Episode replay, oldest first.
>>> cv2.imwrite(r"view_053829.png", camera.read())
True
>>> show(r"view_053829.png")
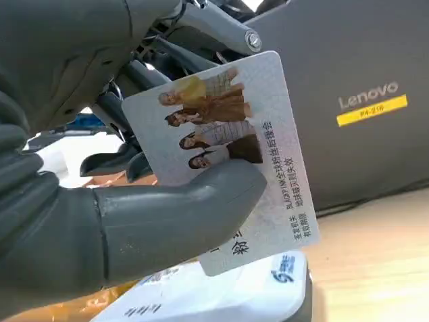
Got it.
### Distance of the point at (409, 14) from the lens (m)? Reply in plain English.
Somewhere near 0.277 m.

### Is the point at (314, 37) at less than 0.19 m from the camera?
No

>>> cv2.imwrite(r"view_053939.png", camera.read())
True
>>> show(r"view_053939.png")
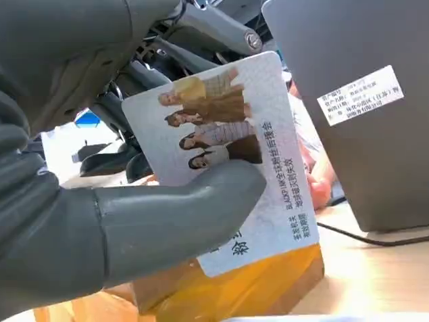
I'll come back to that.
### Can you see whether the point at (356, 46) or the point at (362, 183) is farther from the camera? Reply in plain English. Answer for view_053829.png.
The point at (362, 183) sits farther back.

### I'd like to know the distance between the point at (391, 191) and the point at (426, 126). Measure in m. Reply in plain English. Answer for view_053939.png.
roughly 0.070 m

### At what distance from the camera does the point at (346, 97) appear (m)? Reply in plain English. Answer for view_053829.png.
The camera is 0.323 m from the point at (346, 97).

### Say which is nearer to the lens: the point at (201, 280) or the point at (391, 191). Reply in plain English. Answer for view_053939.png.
The point at (201, 280) is nearer.

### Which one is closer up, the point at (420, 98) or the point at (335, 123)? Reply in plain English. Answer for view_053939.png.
The point at (420, 98) is the nearer one.

